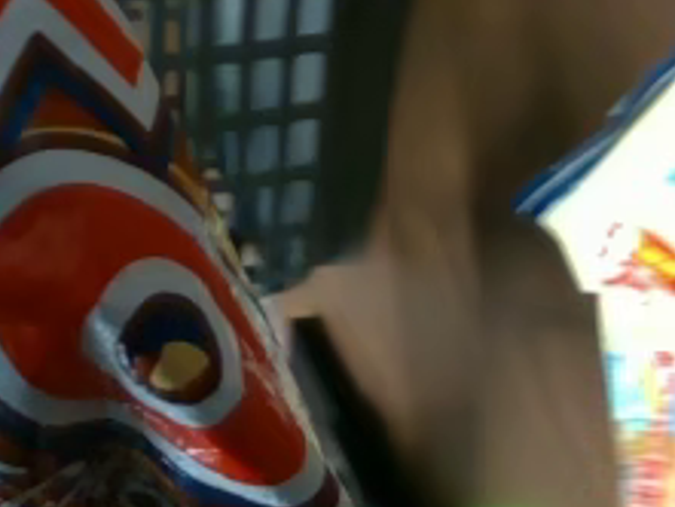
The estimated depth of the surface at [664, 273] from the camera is 28 cm.
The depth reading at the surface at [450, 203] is 49 cm.
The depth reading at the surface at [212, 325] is 7 cm.
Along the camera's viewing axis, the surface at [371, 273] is 60 cm out.
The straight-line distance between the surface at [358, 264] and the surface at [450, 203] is 13 cm.
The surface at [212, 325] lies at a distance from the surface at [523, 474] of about 39 cm.
